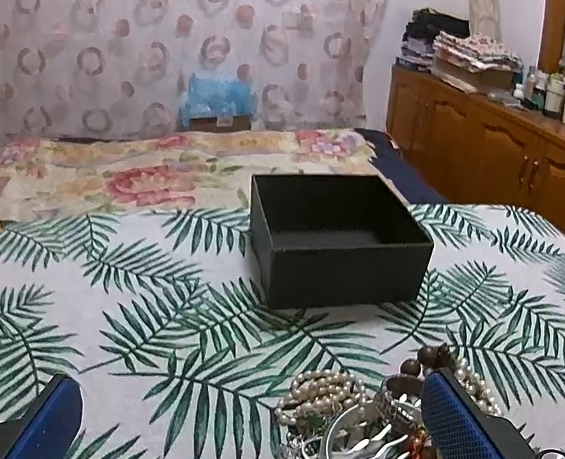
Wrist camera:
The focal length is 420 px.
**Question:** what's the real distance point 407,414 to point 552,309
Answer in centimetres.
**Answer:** 22.3

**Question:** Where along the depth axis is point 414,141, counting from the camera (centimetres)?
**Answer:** 213.7

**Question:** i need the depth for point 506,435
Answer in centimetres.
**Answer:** 7.7

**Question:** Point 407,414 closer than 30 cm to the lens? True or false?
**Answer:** true

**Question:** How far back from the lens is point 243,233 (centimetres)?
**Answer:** 40.8

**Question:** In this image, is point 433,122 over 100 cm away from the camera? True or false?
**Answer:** true

